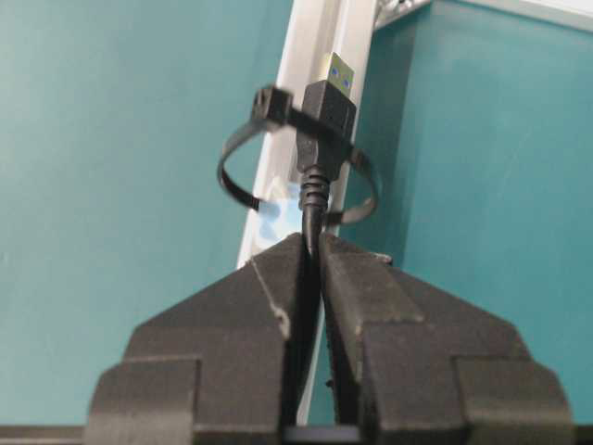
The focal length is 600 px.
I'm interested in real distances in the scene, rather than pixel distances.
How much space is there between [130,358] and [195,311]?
1.5 centimetres

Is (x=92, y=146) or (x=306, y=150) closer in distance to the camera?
(x=306, y=150)

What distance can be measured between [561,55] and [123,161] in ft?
0.61

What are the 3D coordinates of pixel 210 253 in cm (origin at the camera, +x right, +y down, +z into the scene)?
(-2.8, 0.8, 21.0)

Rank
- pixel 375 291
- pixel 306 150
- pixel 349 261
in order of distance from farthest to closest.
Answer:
pixel 306 150, pixel 349 261, pixel 375 291

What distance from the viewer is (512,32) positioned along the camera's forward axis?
25.4 centimetres

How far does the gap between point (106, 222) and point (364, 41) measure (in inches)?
4.58

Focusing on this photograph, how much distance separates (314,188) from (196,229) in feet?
0.22

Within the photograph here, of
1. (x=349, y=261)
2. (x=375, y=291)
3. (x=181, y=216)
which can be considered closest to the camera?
(x=375, y=291)

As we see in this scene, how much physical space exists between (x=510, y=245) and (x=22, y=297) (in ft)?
0.57

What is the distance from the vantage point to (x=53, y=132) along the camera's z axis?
0.22m

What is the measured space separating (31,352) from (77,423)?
0.089 feet

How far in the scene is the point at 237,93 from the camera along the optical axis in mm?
230

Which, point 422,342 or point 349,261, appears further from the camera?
point 349,261

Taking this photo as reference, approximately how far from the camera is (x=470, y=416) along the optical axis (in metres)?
0.06

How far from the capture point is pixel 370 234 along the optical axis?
8.65 inches

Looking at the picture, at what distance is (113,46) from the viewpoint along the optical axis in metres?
0.23

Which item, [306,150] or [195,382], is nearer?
[195,382]

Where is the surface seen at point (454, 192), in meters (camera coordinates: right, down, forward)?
(0.061, -0.015, 0.229)

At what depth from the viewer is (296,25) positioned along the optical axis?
0.23 m

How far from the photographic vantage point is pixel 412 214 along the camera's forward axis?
0.22m

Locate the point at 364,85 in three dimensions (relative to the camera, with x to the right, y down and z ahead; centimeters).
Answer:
(2.8, -5.7, 23.8)

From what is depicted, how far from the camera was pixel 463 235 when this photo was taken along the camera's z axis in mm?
224
